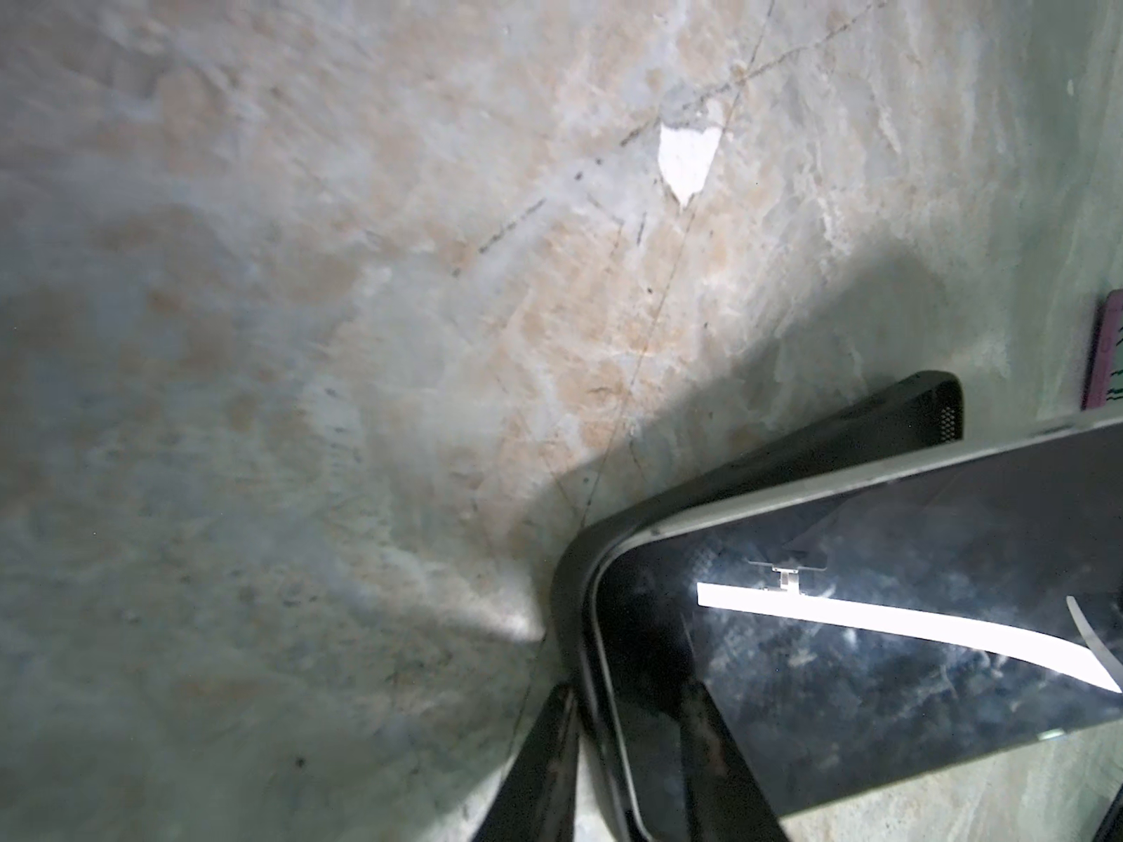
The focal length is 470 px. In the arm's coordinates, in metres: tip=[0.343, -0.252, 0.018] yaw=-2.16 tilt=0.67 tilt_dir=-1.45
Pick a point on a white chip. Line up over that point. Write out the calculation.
White chip: at (683, 159)
Going straight down, the gripper lands at: (621, 707)
Gap right in the picture ≈ 0.022 m
Gap up in the picture ≈ 0.108 m
Picture right, in the arm's axes = (cos(yaw), sin(yaw)) = (cos(-2.16), sin(-2.16)) = (-0.556, -0.831)
Picture up, in the arm's axes = (-sin(yaw), cos(yaw)) = (0.831, -0.556)
Move = gap right · picture right + gap up · picture up = 0.022 · (-0.556, -0.831) + 0.108 · (0.831, -0.556) = (0.078, -0.078) m
Target = tip + move = (0.343, -0.252) + (0.078, -0.078) = (0.421, -0.330) m
Distance to move = √(0.078² + (-0.078)²) = 0.110 m
Already lined up (within 0.02 m)? 0.110 ≥ 0.02, so no
